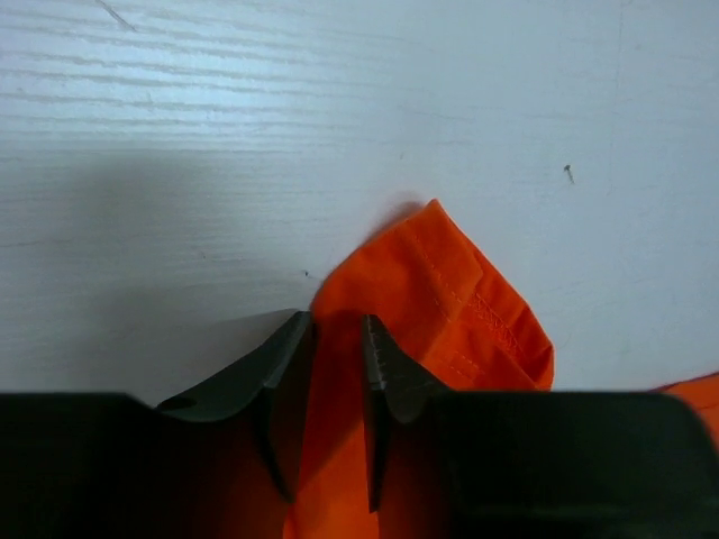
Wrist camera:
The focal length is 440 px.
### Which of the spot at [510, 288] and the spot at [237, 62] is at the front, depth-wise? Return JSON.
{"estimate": "spot at [237, 62]"}

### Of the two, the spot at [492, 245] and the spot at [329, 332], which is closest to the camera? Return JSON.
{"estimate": "spot at [329, 332]"}

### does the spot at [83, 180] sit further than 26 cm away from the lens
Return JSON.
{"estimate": false}

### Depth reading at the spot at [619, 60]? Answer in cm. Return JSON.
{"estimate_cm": 18.6}

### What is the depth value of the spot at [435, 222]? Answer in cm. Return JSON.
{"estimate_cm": 15.4}

